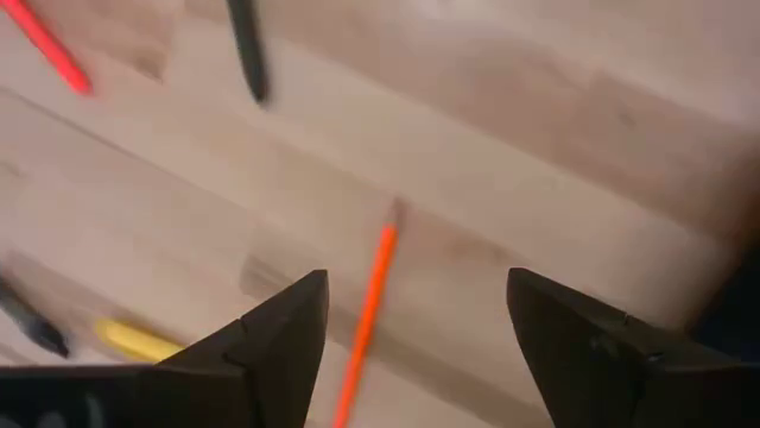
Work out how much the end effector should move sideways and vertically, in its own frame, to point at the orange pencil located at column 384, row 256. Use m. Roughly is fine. left 0.01m / down 0.03m
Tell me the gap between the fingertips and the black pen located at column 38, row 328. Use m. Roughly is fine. about 0.27m
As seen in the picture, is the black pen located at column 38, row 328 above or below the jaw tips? below
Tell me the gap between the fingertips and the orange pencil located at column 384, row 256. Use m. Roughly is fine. about 0.08m
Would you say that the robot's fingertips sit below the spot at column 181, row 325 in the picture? no
